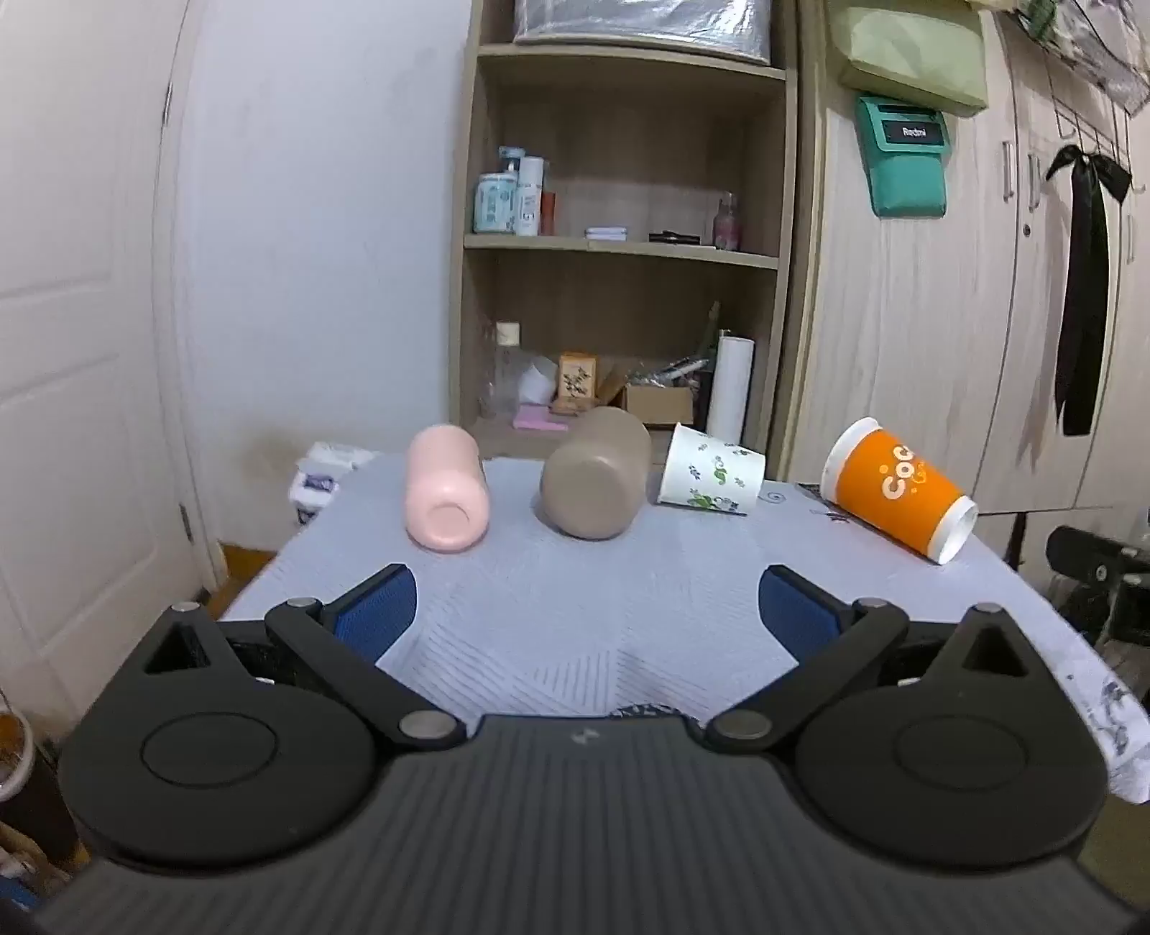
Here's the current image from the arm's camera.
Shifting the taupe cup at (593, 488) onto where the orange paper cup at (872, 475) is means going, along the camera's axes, 240 millimeters to the right, 4 millimeters up and 41 millimeters forward.
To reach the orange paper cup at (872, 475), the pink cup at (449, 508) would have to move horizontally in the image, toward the right.
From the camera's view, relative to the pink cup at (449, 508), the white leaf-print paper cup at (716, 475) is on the right.
